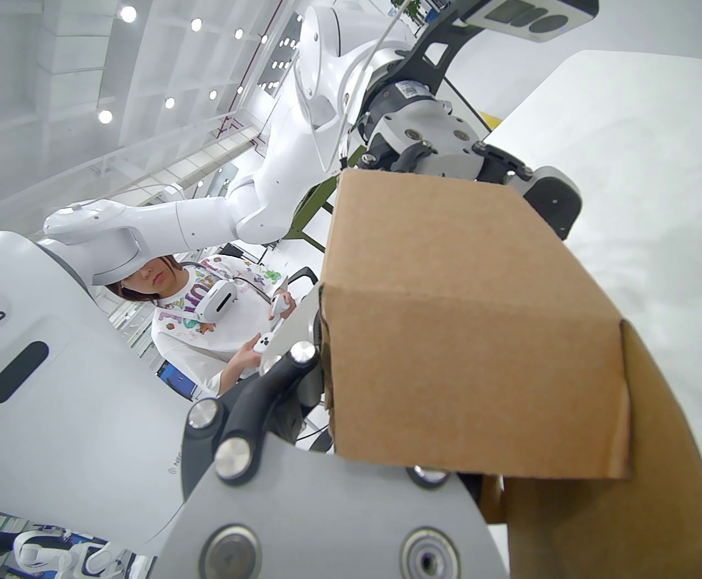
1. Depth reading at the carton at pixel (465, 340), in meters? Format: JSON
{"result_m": 0.062}
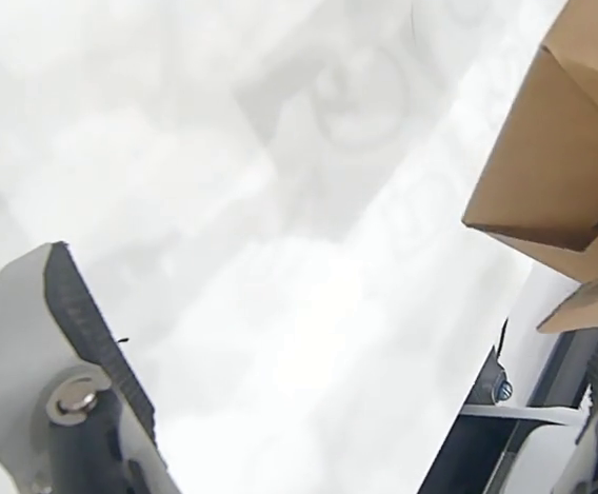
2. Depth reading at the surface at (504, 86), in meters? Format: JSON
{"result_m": 0.410}
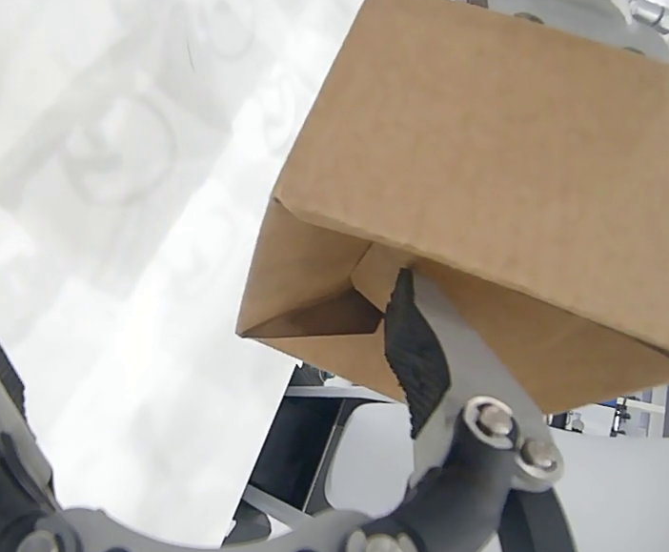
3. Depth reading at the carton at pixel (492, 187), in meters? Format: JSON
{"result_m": 0.100}
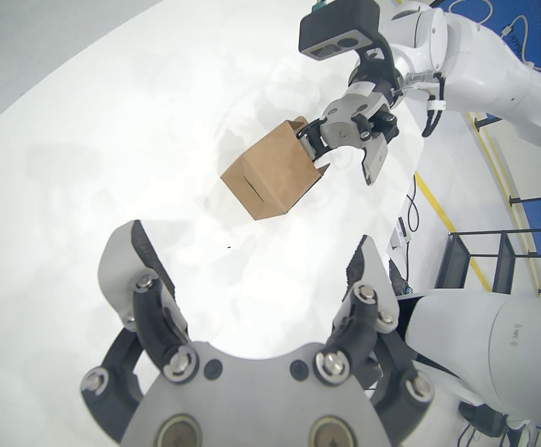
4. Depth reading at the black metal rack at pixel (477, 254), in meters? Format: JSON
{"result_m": 1.801}
